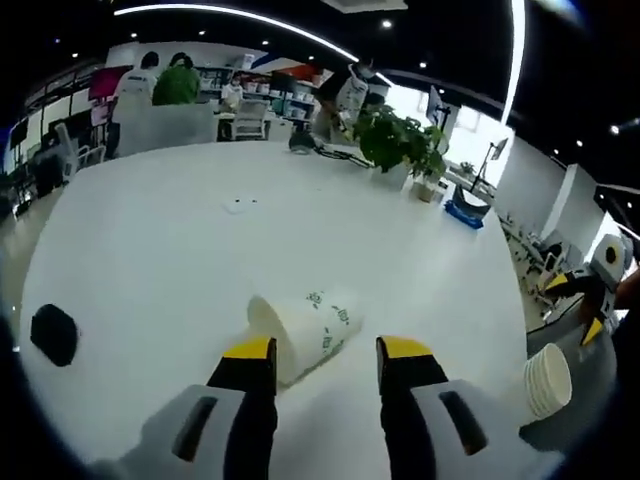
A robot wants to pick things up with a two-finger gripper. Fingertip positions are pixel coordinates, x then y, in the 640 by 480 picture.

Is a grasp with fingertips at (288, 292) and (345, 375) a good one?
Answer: Yes

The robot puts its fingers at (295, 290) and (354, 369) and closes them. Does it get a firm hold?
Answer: Yes

